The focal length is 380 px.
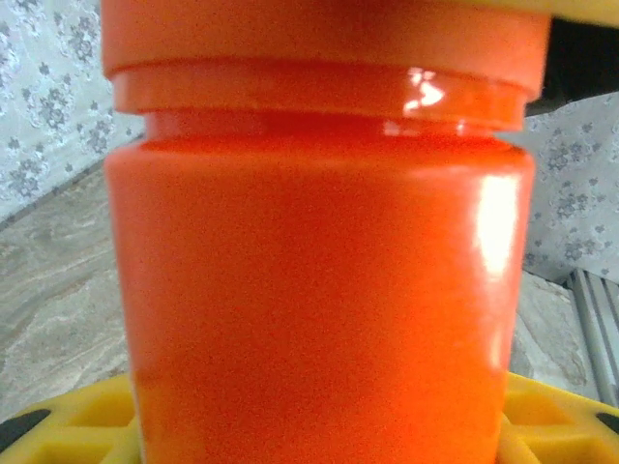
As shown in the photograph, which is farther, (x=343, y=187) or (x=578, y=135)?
(x=578, y=135)

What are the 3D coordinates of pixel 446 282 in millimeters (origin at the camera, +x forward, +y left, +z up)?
(47, -16, -6)

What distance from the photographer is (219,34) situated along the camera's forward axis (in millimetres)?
42

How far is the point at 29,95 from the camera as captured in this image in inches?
15.73

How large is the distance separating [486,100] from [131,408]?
7.8 cm

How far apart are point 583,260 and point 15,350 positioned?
774mm

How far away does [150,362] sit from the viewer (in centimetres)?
5.3

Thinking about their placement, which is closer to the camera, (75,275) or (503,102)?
(503,102)

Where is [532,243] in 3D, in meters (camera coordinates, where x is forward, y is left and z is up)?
(0.638, -0.370, -0.018)

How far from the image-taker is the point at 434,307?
0.156 feet

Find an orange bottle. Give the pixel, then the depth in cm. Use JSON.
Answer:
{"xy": [309, 271], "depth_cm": 4.5}

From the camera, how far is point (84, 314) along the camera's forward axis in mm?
373

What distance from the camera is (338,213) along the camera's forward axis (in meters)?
0.04

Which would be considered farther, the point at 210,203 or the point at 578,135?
the point at 578,135

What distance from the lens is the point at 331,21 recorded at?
0.04 m

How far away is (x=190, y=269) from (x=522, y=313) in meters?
0.58

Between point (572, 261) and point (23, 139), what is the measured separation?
80.1 centimetres

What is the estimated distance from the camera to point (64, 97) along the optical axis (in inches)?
17.41
